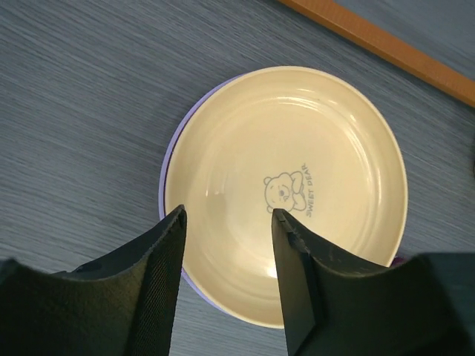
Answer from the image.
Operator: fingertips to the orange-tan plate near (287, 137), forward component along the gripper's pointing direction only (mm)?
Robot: Around 101 mm forward.
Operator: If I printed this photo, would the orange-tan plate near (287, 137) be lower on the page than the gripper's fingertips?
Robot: No.
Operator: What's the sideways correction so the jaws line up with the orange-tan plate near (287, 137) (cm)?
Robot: Probably 4.5 cm right.
